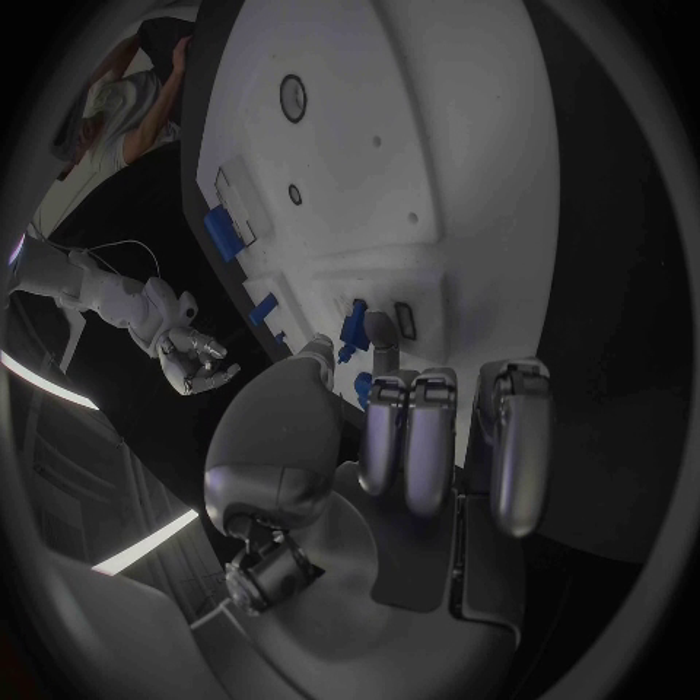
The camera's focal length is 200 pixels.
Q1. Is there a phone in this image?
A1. Nope.

Q2. How far off is point column 225, row 159 from the raised white block at column 414, row 276? In centimeters, please. A rough figure will do.
A2. 21 cm.

Q3. From the camera, how far is point column 276, row 239? In centimeters, please. A rough figure will do.
A3. 18 cm.

